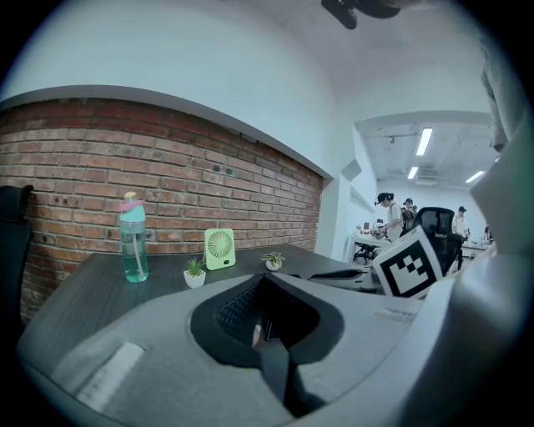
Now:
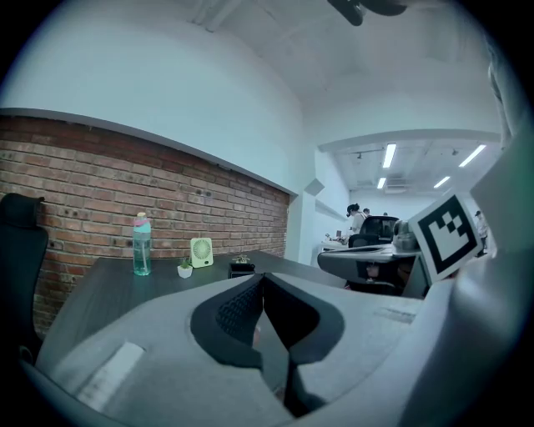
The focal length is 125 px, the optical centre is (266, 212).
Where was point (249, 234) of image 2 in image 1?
[278, 224]
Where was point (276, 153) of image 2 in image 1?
[310, 126]
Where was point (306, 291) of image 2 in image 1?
on the gripper
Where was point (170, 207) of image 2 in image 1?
[179, 187]
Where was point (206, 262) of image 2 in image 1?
[226, 261]
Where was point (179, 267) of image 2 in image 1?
[187, 272]
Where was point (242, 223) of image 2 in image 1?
[270, 210]
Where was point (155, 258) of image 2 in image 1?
[160, 255]
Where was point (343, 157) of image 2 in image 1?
[374, 140]
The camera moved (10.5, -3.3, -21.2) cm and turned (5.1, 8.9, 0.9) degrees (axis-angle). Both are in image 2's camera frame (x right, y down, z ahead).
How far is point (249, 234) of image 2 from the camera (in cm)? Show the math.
Match in image 1: (278, 224)
Lens distortion: small
Corrected for the turn = (278, 224) rotated by (-5.1, -8.9, -0.9) degrees = (259, 235)
Shift in x = 259 − 249 = 10 px
Pixels from centre = 259 − 266 = -7 px
Depth = (focal length × move right − pixels from centre × move ahead) / shift = (125 × 10.5 − (-7) × (-21.2)) / 10 = (1312.5 − 148.4) / 10 = 1164.1 / 10 = 116.4 cm
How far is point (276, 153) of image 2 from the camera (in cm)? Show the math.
Match in image 1: (310, 126)
Lens distortion: too large to triangulate
Depth by eye ≈ 121.6 cm
